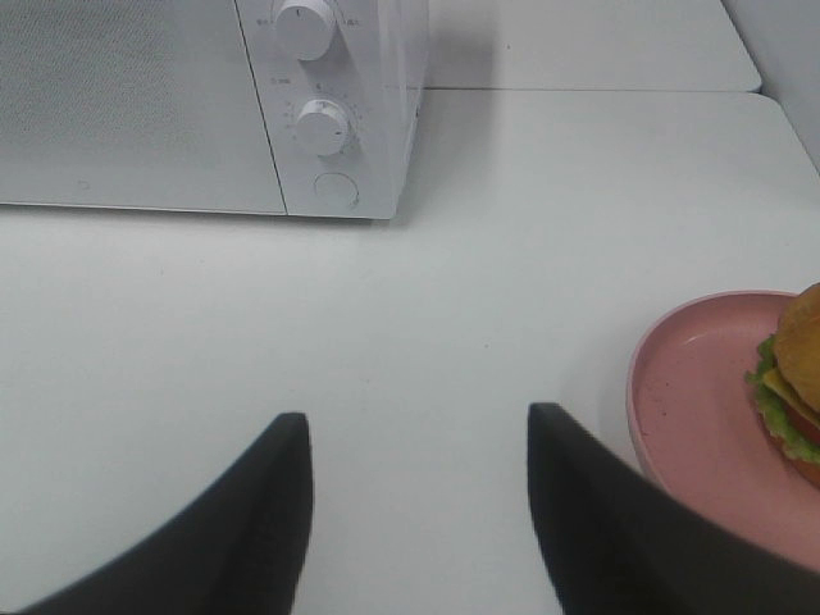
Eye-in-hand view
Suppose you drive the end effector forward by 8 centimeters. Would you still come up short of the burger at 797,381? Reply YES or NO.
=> YES
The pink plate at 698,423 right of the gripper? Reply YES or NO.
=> YES
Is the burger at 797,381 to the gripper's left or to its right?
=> Right, judging by the image.
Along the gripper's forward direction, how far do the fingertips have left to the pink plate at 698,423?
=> That'd be 23.8 centimeters.
